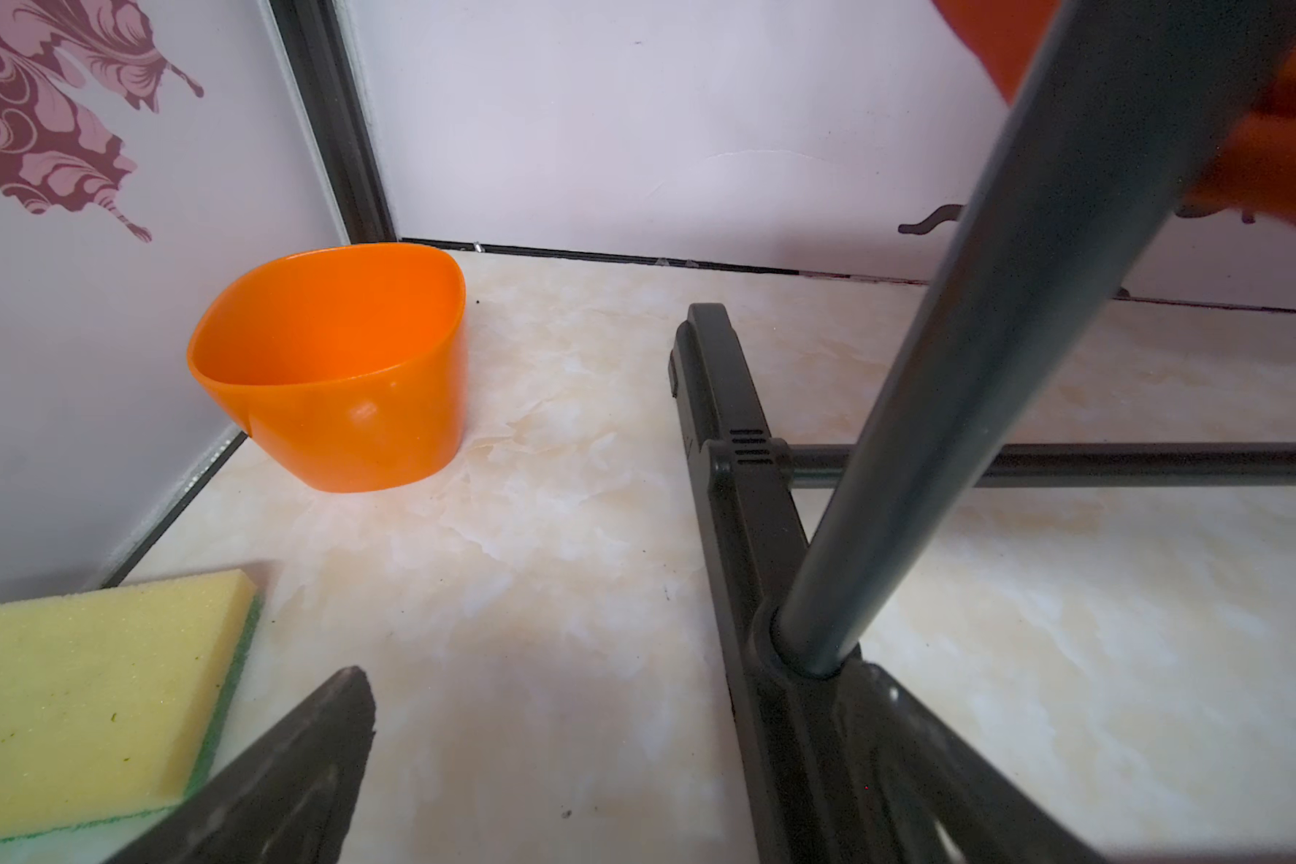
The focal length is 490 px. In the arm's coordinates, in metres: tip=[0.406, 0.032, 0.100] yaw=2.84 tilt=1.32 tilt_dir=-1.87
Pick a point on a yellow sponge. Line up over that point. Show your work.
Yellow sponge: pixel (62, 701)
Spot straight below the gripper: (599, 819)
Gap right in the image ≈ -0.173 m
Gap up in the image ≈ 0.024 m
Image right, in the arm's axes = (cos(yaw), sin(yaw)) = (cos(2.84), sin(2.84)) = (-0.955, 0.297)
Image up, in the arm's axes = (-sin(yaw), cos(yaw)) = (-0.297, -0.955)
Move = gap right · image right + gap up · image up = -0.173 · (-0.955, 0.297) + 0.024 · (-0.297, -0.955) = (0.158, -0.074) m
New position = tip + move = (0.406, 0.032) + (0.158, -0.074) = (0.564, -0.042) m
Distance to move = √(0.158² + (-0.074)²) = 0.174 m
Lined up already (within 0.02 m)? 0.174 ≥ 0.02, so no
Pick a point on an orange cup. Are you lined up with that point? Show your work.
Orange cup: pixel (325, 351)
Spot straight below the gripper: (599, 819)
Gap right in the image ≈ -0.157 m
Gap up in the image ≈ 0.194 m
Image right, in the arm's axes = (cos(yaw), sin(yaw)) = (cos(2.84), sin(2.84)) = (-0.955, 0.297)
Image up, in the arm's axes = (-sin(yaw), cos(yaw)) = (-0.297, -0.955)
Move = gap right · image right + gap up · image up = -0.157 · (-0.955, 0.297) + 0.194 · (-0.297, -0.955) = (0.092, -0.232) m
New position = tip + move = (0.406, 0.032) + (0.092, -0.232) = (0.498, -0.200) m
Distance to move = √(0.092² + (-0.232)²) = 0.250 m
Lined up (within 0.02 m)? 0.250 ≥ 0.02, so no
